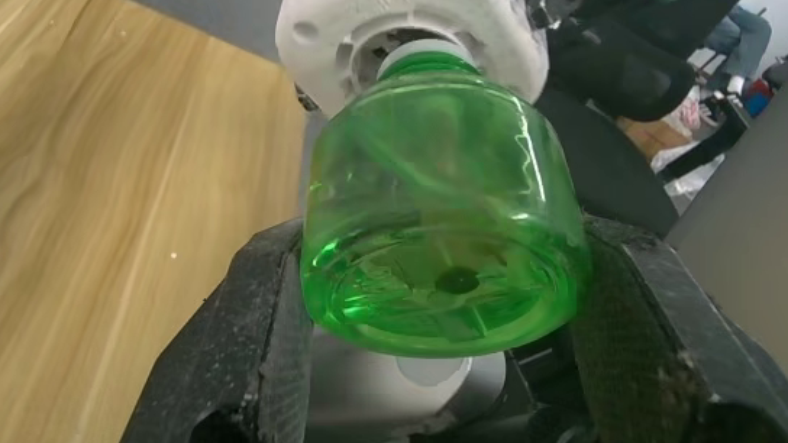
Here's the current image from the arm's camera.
| gripper opening for the green bottle (cm) | 3.8 |
